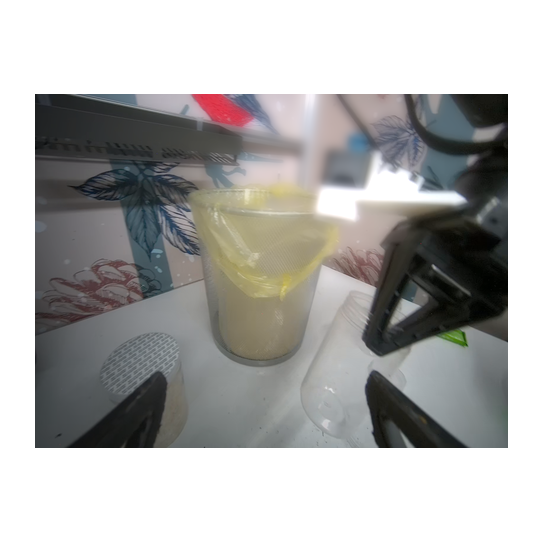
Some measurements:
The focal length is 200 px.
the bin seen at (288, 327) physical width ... 8 in
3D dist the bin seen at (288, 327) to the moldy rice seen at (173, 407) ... 8 in
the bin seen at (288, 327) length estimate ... 14 in
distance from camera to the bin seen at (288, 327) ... 14 in
